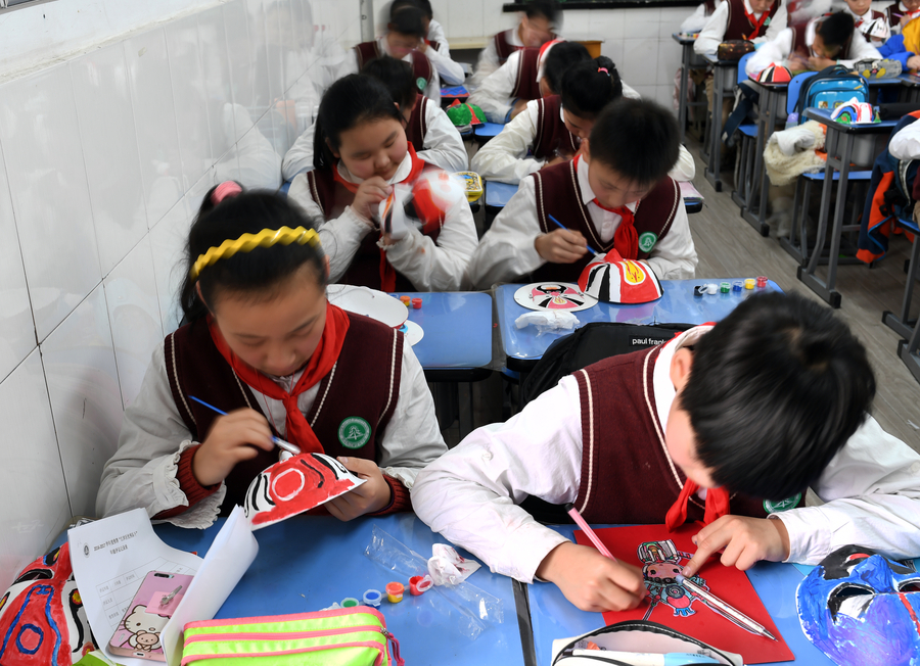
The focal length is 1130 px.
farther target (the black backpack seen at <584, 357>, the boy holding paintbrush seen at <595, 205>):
The boy holding paintbrush
